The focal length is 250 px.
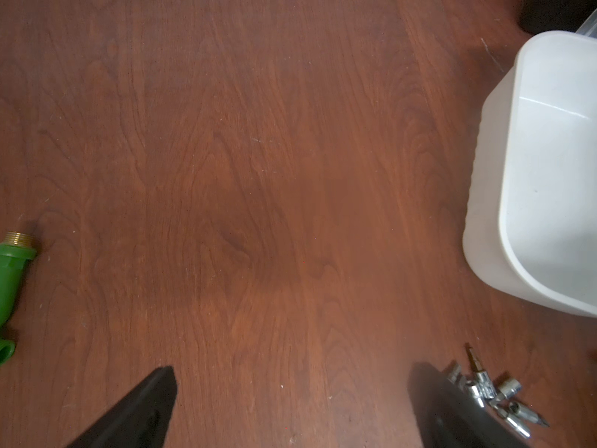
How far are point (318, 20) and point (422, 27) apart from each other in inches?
5.41

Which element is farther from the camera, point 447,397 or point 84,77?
point 84,77

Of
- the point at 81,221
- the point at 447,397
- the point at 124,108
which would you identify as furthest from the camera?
the point at 124,108

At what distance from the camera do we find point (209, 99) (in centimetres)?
29.3

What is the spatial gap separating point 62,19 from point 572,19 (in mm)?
637

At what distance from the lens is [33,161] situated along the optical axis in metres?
0.27

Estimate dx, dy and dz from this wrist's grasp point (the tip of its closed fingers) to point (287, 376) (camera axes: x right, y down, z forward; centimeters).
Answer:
(-0.9, 7.8, 13.1)

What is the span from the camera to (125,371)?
8.69 inches

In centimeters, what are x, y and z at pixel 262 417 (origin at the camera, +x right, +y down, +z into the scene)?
(-3.2, 15.9, 21.7)

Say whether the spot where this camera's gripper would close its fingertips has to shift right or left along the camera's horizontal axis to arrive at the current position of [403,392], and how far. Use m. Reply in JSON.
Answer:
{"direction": "right", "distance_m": 0.096}

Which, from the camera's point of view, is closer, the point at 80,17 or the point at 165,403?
the point at 165,403

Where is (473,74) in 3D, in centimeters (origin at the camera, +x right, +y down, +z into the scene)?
(21.8, -17.4, 31.7)

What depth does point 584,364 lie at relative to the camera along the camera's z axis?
0.24 m

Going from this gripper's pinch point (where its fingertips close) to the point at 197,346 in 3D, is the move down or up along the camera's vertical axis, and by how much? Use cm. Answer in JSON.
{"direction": "down", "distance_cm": 5.4}

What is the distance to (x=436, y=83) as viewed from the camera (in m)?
0.31

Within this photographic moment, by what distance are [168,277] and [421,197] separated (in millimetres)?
272

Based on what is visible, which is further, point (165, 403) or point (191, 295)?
point (191, 295)

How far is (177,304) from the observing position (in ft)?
0.78

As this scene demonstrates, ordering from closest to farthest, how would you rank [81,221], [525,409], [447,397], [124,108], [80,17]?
[447,397]
[525,409]
[81,221]
[124,108]
[80,17]

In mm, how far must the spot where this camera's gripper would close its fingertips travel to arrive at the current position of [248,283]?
157

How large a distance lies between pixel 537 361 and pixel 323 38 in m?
0.40

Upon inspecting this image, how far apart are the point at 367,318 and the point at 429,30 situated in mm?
351

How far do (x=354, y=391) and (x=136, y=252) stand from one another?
24.2 cm

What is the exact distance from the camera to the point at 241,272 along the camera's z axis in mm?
245

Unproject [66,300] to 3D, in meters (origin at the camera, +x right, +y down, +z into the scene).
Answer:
(-0.219, 0.068, 0.233)

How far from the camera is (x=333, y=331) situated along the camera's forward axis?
236mm

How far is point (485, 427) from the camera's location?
6.1 centimetres
